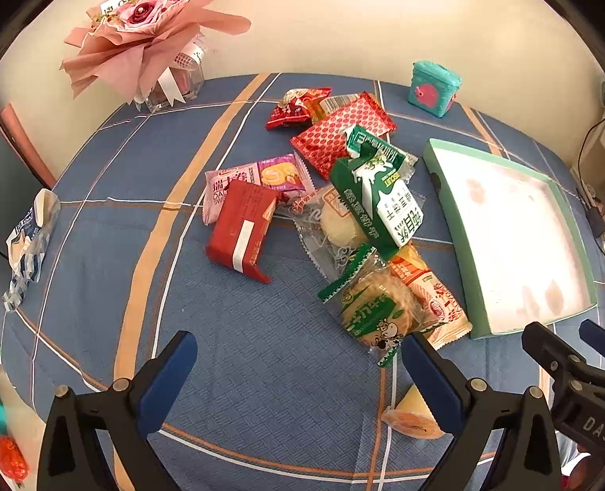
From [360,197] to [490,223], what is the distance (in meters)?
0.195

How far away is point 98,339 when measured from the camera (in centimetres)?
16.3

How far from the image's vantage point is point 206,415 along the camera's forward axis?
14.0 centimetres

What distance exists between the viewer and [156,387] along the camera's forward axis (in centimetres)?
5.9

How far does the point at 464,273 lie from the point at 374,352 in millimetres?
112

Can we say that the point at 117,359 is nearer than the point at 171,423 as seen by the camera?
No

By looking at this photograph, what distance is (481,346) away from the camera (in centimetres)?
15.9

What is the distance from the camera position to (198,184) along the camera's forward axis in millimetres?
251

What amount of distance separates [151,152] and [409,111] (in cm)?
41.1

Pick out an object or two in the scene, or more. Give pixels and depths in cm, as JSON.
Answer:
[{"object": "red box", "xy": [242, 230], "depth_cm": 18.2}, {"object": "round biscuit pack", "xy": [376, 312], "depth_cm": 14.8}]

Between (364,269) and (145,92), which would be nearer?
(364,269)

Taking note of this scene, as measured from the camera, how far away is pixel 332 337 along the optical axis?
172 mm

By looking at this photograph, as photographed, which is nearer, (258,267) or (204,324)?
(204,324)

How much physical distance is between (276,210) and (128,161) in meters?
0.287

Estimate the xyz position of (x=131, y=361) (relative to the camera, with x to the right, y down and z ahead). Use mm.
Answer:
(-151, 99, 156)

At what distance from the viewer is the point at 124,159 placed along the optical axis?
0.971ft

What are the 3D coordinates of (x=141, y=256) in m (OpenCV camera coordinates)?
(-0.163, 0.008, 0.207)

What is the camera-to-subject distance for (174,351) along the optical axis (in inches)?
3.03
